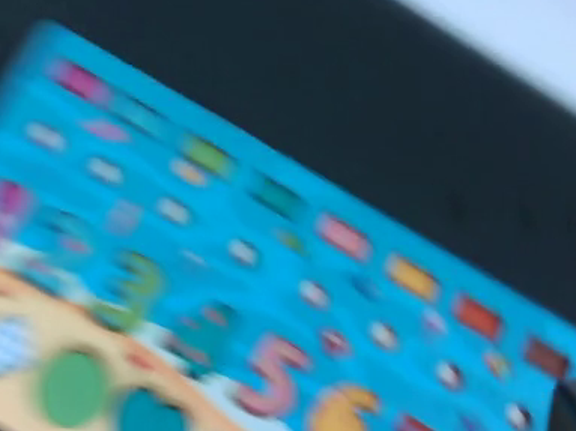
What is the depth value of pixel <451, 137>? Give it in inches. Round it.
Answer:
19in
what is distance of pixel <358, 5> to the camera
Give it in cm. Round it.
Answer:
49cm
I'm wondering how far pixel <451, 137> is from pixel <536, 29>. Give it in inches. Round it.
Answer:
3in
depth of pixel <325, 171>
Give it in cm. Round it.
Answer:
47cm
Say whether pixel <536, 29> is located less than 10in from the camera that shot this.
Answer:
no
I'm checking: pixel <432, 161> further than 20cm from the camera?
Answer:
yes
